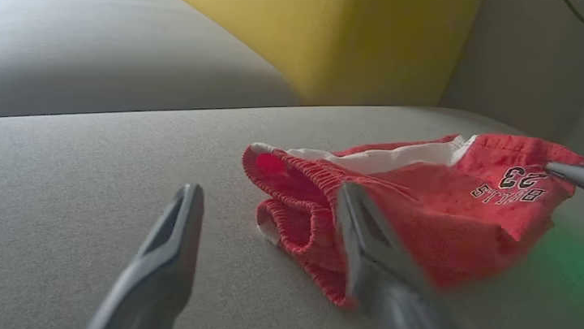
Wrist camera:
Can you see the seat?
yes
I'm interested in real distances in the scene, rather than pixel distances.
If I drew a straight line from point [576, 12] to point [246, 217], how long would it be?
As the crow flies, point [576, 12] to point [246, 217] is 68.5 cm.
